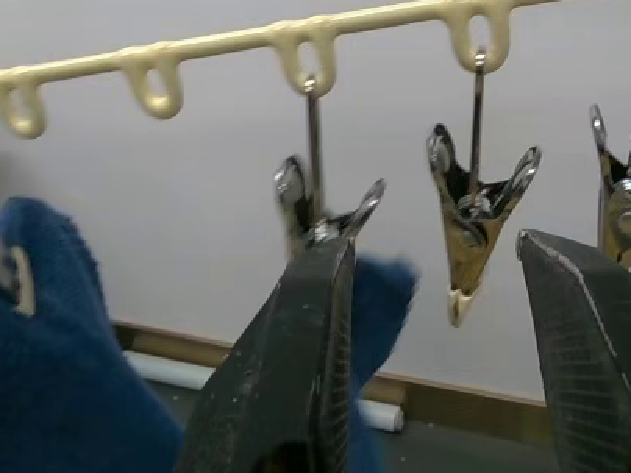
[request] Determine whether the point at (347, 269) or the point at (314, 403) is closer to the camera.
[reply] The point at (314, 403).
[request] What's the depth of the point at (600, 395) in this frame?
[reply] 0.069 m.
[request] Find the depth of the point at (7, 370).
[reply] 0.154 m.
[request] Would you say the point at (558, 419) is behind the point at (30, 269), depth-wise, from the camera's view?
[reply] No.
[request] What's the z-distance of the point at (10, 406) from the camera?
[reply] 0.154 m.
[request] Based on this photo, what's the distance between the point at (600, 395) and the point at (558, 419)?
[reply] 0.019 m.
